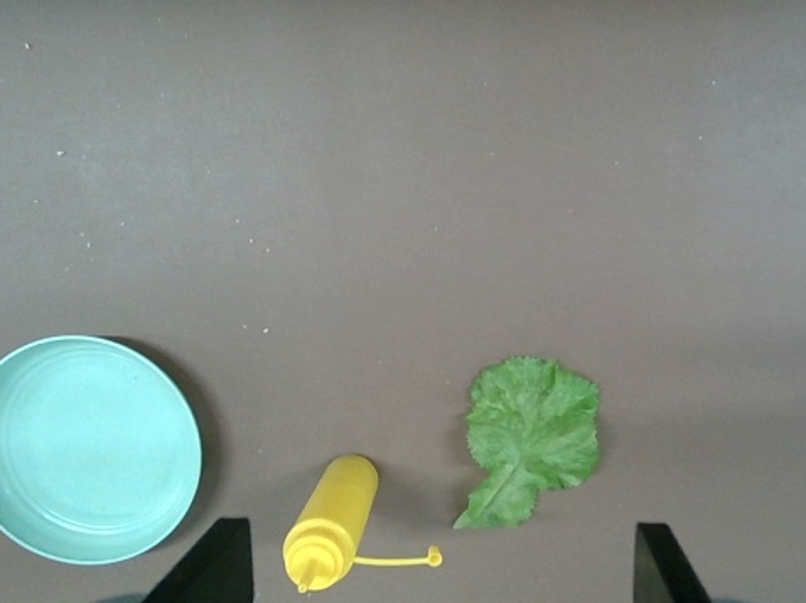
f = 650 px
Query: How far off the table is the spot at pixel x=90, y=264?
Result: About 0.0 inches.
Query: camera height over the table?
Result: About 21.8 inches.
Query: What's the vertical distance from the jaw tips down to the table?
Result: About 15.6 inches.
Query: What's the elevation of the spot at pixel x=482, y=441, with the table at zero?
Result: About 0.7 inches.
